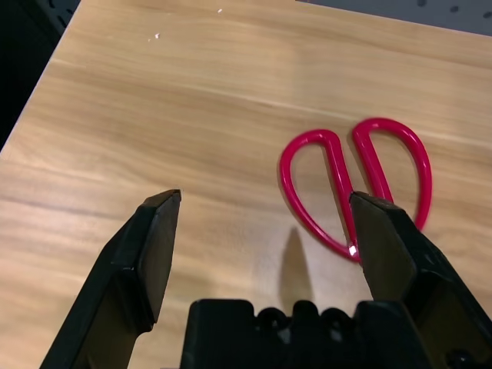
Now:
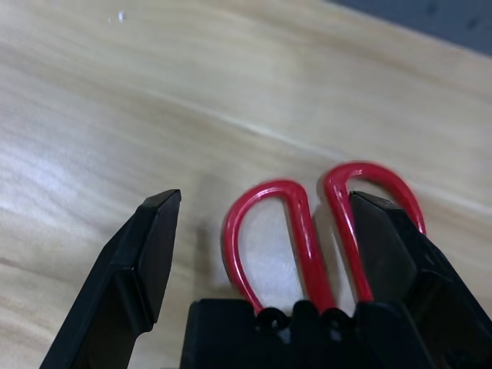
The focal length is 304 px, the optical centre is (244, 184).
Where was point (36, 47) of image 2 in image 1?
[101, 66]
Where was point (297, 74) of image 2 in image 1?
[295, 58]
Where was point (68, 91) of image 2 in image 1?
[130, 93]
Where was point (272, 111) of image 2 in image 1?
[281, 87]
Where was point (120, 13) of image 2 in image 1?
[156, 34]
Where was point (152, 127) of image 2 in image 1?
[196, 109]
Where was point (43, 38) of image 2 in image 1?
[104, 59]
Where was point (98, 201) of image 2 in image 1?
[167, 165]
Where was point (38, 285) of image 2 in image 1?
hidden
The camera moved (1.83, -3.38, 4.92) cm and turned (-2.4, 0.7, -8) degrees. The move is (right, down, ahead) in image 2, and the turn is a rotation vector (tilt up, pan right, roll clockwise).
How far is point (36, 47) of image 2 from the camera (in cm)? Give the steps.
Same point in image 1: (101, 66)
Lens distortion: small
Corrected for the turn = (101, 66) rotated by (2.4, -0.7, 8) degrees = (113, 31)
Disparity in x = 113 − 36 = 77 px
Pixels from centre = 113 − 244 = -131 px
Depth = (focal length × move right − pixels from centre × move ahead) ÷ disparity = (304 × 1.83 − (-131) × 4.92) ÷ 77 = (556.32 − (-644.52)) ÷ 77 = 1200.84 ÷ 77 = 15.6 cm
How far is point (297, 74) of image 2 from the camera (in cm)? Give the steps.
Same point in image 1: (295, 58)
Lens distortion: small
Corrected for the turn = (295, 58) rotated by (2.4, -0.7, 8) degrees = (310, 51)
Disparity in y = 51 − 74 = -23 px
Pixels from centre = 51 − 184 = -133 px
Depth = (focal length × move down − pixels from centre × move ahead) ÷ disparity = (304 × (-3.38) − (-133) × 4.92) ÷ (-23) = (-1027.52 − (-654.36)) ÷ (-23) = -373.16 ÷ (-23) = 16.2 cm
